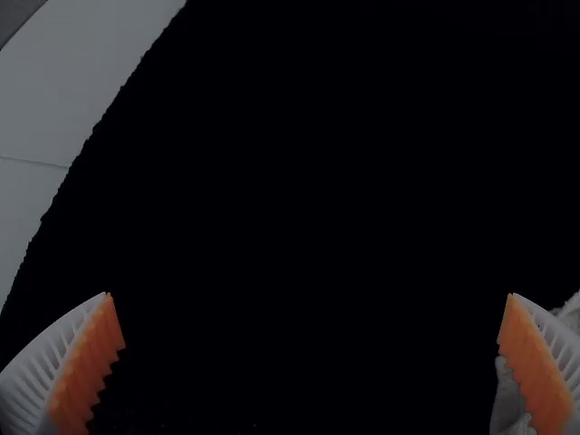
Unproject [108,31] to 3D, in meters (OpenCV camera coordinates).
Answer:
(-0.191, -0.180, 0.389)

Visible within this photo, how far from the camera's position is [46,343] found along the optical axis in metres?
0.10

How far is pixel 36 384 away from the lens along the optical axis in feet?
0.28

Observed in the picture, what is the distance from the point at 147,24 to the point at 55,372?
38.3 cm

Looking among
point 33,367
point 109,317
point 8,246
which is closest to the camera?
point 33,367

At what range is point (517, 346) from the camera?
11.5cm

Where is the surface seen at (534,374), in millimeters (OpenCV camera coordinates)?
(52, 35, 103)

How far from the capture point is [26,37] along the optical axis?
39.4 cm

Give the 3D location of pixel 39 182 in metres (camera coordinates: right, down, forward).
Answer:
(-0.187, -0.030, 0.288)

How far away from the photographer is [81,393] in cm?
9.6

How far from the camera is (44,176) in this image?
11.47 inches

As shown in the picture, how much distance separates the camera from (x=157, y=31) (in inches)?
15.22

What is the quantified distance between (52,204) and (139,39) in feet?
0.62

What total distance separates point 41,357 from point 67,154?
0.821 ft

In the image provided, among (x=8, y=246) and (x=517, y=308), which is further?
(x=8, y=246)

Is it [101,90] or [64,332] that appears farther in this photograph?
[101,90]

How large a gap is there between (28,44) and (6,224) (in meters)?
0.23

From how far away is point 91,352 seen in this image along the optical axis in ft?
0.34

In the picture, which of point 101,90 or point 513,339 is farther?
point 101,90

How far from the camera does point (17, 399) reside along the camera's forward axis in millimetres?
81

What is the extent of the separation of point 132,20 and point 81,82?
9.4 cm

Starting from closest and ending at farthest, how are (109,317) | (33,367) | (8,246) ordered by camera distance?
1. (33,367)
2. (109,317)
3. (8,246)
